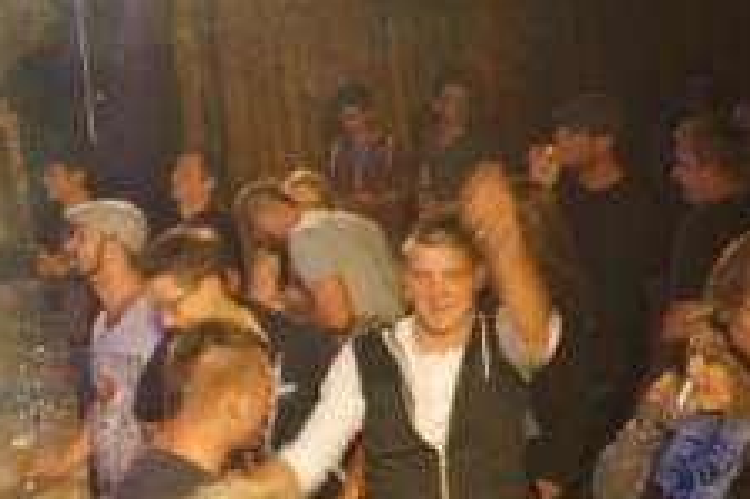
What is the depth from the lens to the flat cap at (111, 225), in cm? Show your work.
Edges: (63, 209), (145, 246)
True size across the line of sight: about 24.6 cm
Size in the image = sqrt((145 - 63)^2 + (246 - 209)^2) = 90 px
Focal length: about 1750 px
Distance = focal length * true size / size in the image = 1750 * 24.6 / 90 = 478.3 cm
